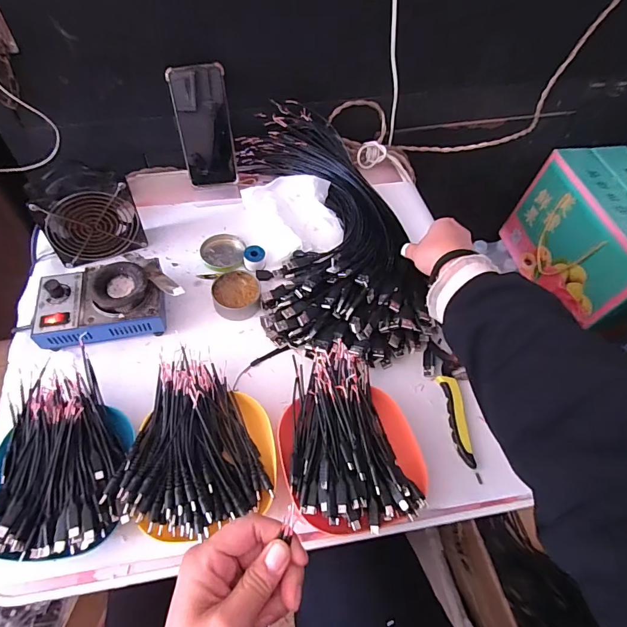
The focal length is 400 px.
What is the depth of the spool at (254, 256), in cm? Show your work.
Edge pixels: (254, 245), (254, 271)
Real size parallel to the image plane ≈ 3.7 cm
Size in pixels = 271 − 245 = 26 px
Depth = focal length × real size ÷ size in pixels = 400 × 3.7 ÷ 26 = 56.9 cm
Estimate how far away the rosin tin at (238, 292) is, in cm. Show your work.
Edge pixels: (236, 269), (236, 321)
Real size parallel to the image plane ≈ 6.9 cm
Size in pixels = 321 − 269 = 52 px
Depth = focal length × real size ÷ size in pixels = 400 × 6.9 ÷ 52 = 53.1 cm
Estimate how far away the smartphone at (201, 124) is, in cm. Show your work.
Edge pixels: (193, 65), (209, 186)
Real size parallel to the image plane ≈ 18.4 cm
Size in pixels = √((209 − 193)² + (186 − 65)²) = 122 px
Depth = focal length × real size ÷ size in pixels = 400 × 18.4 ÷ 122 = 60.3 cm
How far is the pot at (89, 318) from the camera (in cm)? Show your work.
Edge pixels: (32, 316), (164, 296)
Real size parallel to the image plane ≈ 16.8 cm
Size in pixels = √((164 − 32)² + (316 − 296)²) = 134 px
Depth = focal length × real size ÷ size in pixels = 400 × 16.8 ÷ 134 = 50.1 cm
